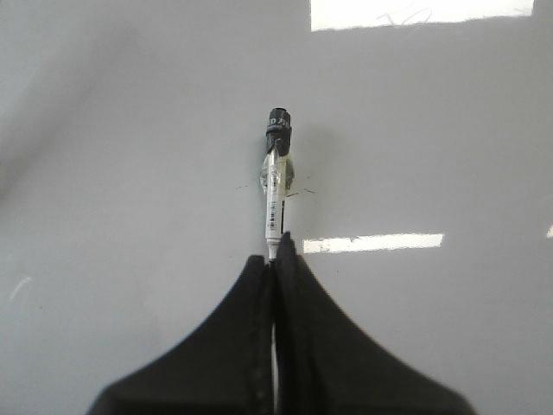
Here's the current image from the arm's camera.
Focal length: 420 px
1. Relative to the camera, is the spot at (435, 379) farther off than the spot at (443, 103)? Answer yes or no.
no
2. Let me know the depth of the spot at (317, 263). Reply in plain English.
36.2 cm from the camera.
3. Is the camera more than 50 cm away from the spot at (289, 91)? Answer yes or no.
no
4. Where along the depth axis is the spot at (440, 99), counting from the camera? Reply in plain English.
The spot at (440, 99) sits about 39.4 cm away.
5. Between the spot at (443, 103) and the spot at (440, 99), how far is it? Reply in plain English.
Approximately 0.4 cm.
